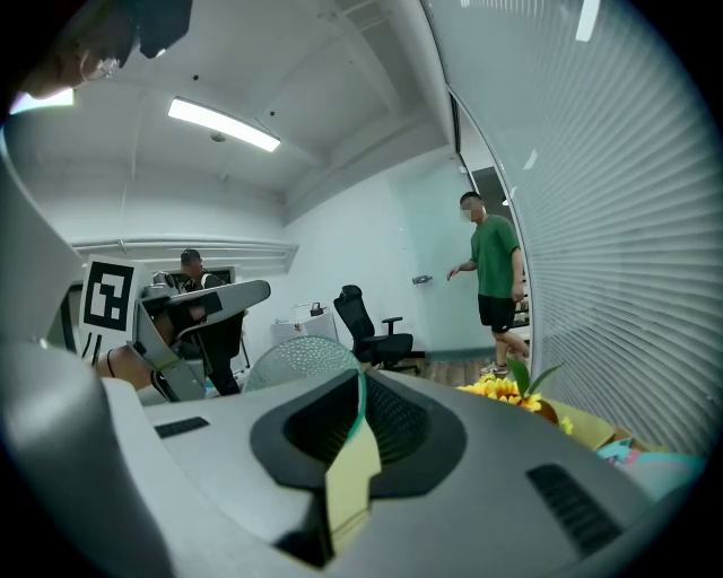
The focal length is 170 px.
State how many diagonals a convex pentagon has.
A convex pentagon has five diagonals.
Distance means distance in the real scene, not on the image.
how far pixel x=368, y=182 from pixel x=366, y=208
0.34 m.
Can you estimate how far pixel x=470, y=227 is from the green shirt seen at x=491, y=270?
0.61 m.
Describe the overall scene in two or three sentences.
A fisheye view shows a white-walled indoor room with ceiling lights, a black office chair and a large panel with horizontal stripes along the right side. One person stands near the doorway on the right, and another person in dark clothing is further back on the left. Gripper parts fill the foreground, with a translucent round mesh-like object between them and yellow flowers off to the right.
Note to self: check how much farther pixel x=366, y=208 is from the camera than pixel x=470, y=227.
0.52 m.
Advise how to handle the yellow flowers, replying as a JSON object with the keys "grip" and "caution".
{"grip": "hold gently by the stems or the base, if reachable", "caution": "avoid squeezing or bending the petals and leaves"}
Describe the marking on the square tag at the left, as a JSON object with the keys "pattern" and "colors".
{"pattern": "blocky square fiducial-style marker", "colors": ["black", "white"]}
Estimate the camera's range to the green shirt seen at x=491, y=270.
1.06 m.
